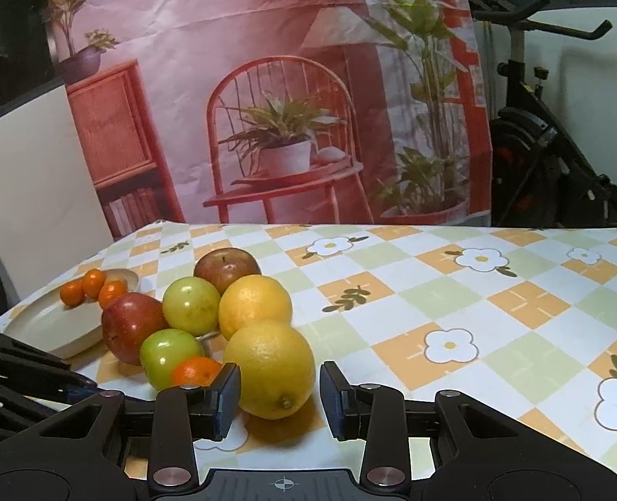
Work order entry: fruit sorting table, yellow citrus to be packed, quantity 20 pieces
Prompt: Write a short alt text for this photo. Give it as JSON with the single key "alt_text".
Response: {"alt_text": "A black gripper reaches toward a pile of fruit on a checkered, flower-patterned tablecloth, with a printed backdrop behind."}

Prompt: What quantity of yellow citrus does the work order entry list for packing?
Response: 20 pieces

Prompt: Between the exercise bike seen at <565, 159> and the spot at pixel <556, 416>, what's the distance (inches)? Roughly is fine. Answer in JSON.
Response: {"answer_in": 44}

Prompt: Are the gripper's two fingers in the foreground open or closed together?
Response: The gripper's fingers are open, with a gap between them.

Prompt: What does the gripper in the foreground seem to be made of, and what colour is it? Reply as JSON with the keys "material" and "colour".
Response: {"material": "plastic", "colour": "black"}

